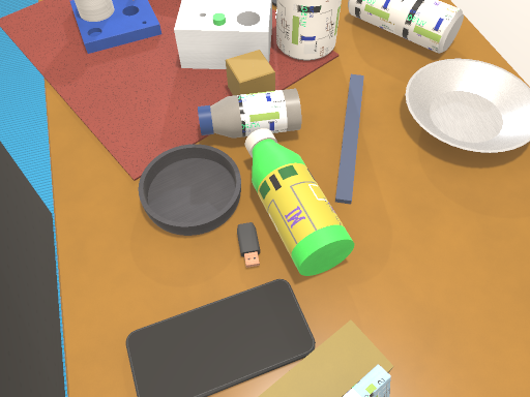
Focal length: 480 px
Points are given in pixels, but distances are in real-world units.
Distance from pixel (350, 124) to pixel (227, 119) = 13.5cm
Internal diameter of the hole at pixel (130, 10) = 2.1cm
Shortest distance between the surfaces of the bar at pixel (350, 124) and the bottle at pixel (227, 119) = 4.6cm
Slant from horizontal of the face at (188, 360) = 0°
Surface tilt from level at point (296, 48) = 90°
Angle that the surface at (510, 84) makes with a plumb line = 50°
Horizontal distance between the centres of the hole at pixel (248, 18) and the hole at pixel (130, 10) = 17.2cm
